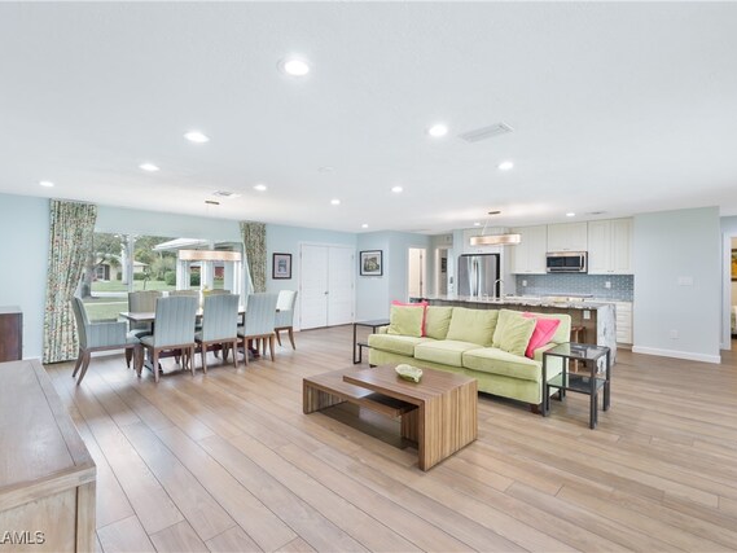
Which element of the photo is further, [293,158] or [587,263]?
[587,263]

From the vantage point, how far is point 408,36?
1.63 metres

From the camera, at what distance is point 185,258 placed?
17.5 ft

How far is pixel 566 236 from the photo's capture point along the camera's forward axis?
7296 mm

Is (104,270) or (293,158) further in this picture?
(104,270)

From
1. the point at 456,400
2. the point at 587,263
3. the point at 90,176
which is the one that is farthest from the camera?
the point at 587,263

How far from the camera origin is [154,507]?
211cm

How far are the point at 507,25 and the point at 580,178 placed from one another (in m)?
2.94

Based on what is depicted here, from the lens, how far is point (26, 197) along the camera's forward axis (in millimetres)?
5201

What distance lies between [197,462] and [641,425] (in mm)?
3615

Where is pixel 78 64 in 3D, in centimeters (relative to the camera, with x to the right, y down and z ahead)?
(-143, -105, 184)

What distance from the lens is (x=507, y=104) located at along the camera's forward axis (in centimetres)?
227

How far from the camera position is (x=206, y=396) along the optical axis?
3.95m

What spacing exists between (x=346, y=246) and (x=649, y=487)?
776 centimetres

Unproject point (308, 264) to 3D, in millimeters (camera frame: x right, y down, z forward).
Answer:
(-1376, -272, 8620)

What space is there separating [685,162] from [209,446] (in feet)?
15.6

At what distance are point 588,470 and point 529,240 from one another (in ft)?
19.8

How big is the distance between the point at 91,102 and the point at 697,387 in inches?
248

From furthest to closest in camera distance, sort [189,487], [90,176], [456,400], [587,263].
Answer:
[587,263] > [90,176] > [456,400] > [189,487]

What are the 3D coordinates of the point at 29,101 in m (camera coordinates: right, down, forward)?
(-2.05, -1.06, 2.25)

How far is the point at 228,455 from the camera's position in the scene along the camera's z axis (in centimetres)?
270

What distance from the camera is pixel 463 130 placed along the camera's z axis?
2.68 m

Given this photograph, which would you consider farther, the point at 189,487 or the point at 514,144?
the point at 514,144
